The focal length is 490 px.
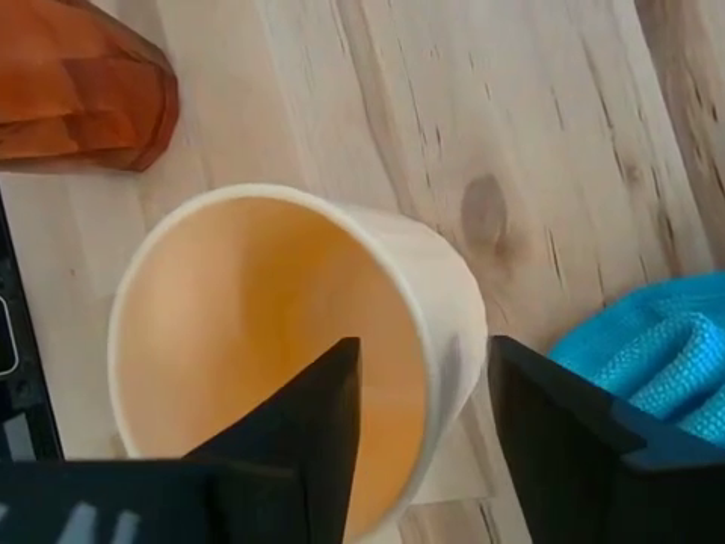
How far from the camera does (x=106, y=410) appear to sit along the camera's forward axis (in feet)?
0.847

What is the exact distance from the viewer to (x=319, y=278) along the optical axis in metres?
0.157

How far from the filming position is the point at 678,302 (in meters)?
0.146

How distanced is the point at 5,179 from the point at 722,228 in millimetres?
344

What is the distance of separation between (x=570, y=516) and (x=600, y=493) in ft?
0.034

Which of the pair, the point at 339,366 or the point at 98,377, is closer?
the point at 339,366

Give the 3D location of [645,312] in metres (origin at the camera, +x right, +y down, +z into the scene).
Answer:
(0.091, 0.013, 0.152)

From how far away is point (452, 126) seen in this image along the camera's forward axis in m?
0.183

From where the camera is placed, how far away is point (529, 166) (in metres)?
0.173

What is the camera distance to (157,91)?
0.217 metres

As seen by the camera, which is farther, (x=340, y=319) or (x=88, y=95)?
(x=88, y=95)

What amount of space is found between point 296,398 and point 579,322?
0.418 ft

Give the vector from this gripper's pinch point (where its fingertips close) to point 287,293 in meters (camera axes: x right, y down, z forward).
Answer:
(-0.039, -0.012, 0.044)

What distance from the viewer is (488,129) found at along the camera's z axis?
178 mm

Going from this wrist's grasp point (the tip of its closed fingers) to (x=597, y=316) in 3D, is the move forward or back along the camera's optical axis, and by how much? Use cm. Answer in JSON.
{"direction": "forward", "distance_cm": 5.3}

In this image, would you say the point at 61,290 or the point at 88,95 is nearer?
the point at 88,95

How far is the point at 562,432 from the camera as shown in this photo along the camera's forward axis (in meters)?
0.070

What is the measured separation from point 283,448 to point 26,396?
0.904 feet

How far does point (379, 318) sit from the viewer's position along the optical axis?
0.163 metres

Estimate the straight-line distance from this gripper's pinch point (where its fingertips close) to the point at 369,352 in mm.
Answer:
60

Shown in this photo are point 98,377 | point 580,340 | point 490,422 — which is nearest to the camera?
point 580,340

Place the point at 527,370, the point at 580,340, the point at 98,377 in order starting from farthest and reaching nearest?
1. the point at 98,377
2. the point at 580,340
3. the point at 527,370

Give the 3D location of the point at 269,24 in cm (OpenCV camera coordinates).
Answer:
(-4.0, -10.6, 21.2)

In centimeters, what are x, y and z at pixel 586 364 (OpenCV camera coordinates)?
(7.3, 3.0, 15.5)

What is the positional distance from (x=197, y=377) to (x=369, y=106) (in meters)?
0.125

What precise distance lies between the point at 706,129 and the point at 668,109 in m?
0.013

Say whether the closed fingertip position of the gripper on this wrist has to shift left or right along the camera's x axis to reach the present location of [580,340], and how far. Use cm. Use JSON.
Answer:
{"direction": "right", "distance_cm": 5.8}
